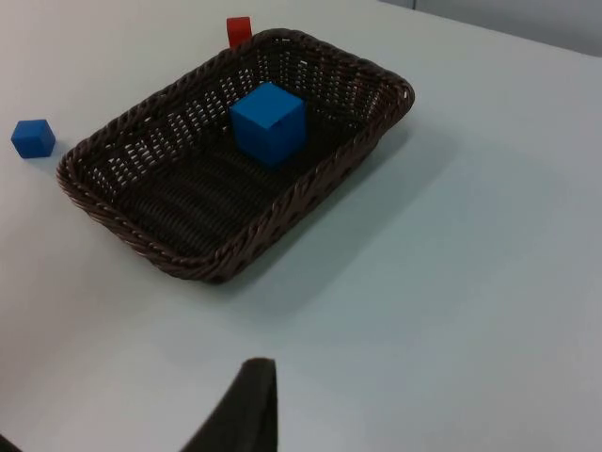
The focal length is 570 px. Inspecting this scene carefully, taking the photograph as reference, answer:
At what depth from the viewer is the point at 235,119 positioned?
0.528m

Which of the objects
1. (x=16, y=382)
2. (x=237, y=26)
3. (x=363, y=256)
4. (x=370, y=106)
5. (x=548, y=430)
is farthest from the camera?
(x=237, y=26)

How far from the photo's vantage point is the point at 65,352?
43.9 centimetres

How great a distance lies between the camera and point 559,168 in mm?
546

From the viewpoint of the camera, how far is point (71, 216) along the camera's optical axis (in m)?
0.535

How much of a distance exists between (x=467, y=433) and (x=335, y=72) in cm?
35.9

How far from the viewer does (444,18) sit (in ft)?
2.409

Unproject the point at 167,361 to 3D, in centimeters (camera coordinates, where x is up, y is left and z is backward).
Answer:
(-8.9, 9.9, -43.0)

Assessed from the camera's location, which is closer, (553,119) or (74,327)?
(74,327)

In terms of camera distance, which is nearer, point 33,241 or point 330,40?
point 33,241

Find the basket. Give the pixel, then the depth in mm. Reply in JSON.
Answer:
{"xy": [310, 193], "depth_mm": 471}

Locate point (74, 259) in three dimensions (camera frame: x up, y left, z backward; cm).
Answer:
(-1.5, 19.5, -50.1)

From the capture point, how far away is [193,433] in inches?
15.43

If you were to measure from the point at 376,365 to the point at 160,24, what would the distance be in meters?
0.555

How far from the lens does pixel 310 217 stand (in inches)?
20.38

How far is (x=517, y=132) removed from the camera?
0.582 metres

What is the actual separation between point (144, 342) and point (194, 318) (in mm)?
41

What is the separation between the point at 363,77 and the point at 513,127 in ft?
0.538
